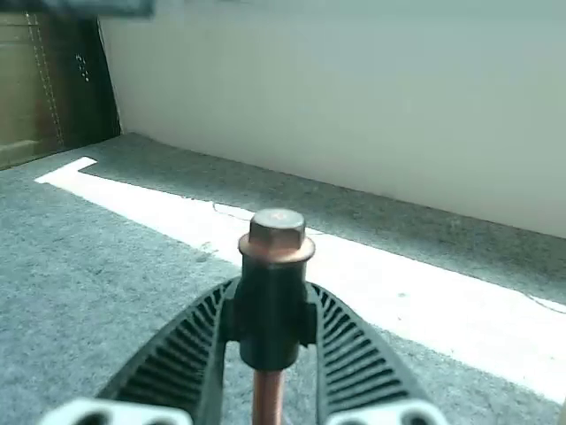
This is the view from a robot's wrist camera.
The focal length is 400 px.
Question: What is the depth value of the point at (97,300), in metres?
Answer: 0.34 metres.

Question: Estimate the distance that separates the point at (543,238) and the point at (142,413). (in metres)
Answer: 0.45 metres.

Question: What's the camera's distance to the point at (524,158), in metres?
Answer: 0.41 metres.

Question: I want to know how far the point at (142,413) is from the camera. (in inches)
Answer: 3 inches.

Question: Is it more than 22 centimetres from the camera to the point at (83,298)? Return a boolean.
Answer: True

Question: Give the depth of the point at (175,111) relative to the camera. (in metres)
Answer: 0.66 metres.

